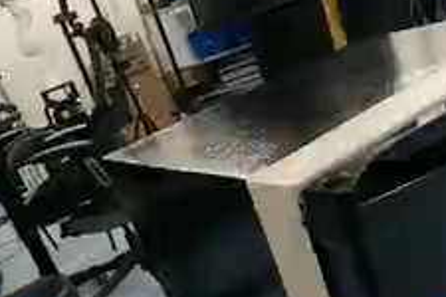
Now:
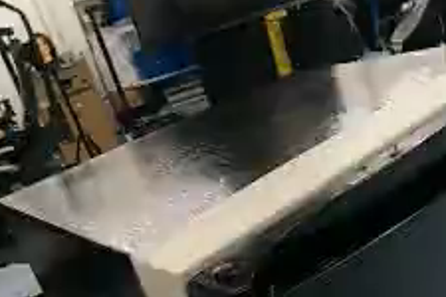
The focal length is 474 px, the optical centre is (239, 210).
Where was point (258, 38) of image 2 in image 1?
[314, 12]
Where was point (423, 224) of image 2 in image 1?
out of view
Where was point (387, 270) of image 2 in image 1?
out of view
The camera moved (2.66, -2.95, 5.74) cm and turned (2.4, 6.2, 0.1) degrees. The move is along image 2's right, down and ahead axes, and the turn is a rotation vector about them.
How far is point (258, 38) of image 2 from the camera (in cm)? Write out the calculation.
Match in image 1: (314, 12)
Lens distortion: small
With the camera's turn undone = (314, 12) rotated by (-2.4, -6.2, -0.1) degrees = (261, 37)
Parallax in x = 261 - 258 = 3 px, too small to triangulate
Depth by eye ≈ 388.7 cm
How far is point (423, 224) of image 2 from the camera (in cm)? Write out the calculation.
Match in image 1: out of view, so can't triangulate
Depth by eye ≈ 24.5 cm
